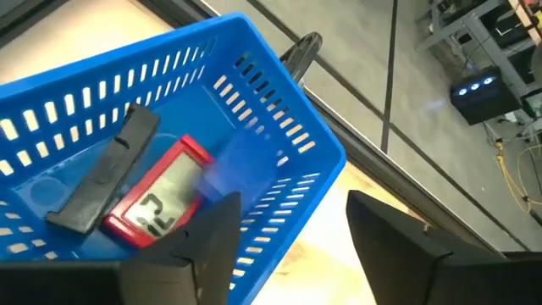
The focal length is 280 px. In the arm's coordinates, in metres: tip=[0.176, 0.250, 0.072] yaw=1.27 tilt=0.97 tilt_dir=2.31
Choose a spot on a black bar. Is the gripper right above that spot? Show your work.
Black bar: at (106, 173)
Spot straight below the gripper: (212, 231)
Gap right in the image ≈ -0.065 m
Gap up in the image ≈ 0.012 m
Image right, in the arm's axes = (cos(yaw), sin(yaw)) = (cos(1.27), sin(1.27)) = (0.296, 0.955)
Image up, in the arm's axes = (-sin(yaw), cos(yaw)) = (-0.955, 0.296)
Move = gap right · image right + gap up · image up = -0.065 · (0.296, 0.955) + 0.012 · (-0.955, 0.296) = (-0.031, -0.059) m
New position = tip + move = (0.176, 0.250) + (-0.031, -0.059) = (0.145, 0.191) m
Distance to move = √((-0.031)² + (-0.059)²) = 0.067 m
Lined up (within 0.02 m)? 0.067 ≥ 0.02, so no
